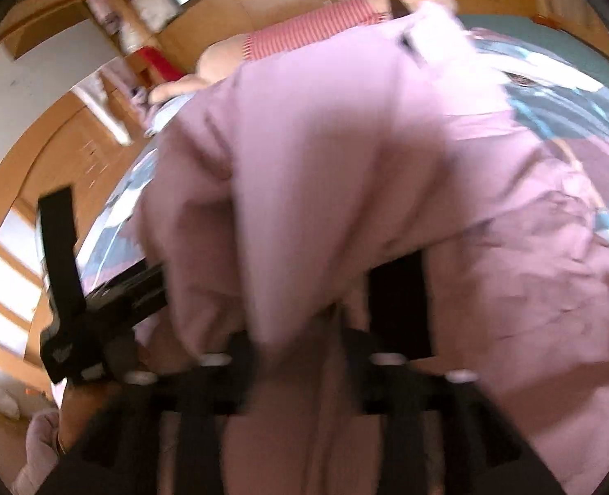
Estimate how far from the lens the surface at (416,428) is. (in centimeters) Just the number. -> 4.4
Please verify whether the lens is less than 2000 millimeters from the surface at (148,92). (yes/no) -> yes
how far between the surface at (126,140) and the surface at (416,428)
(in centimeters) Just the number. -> 105.8
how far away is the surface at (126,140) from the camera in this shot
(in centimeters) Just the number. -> 70.7
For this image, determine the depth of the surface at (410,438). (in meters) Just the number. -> 0.041
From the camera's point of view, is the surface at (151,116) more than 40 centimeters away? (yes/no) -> yes
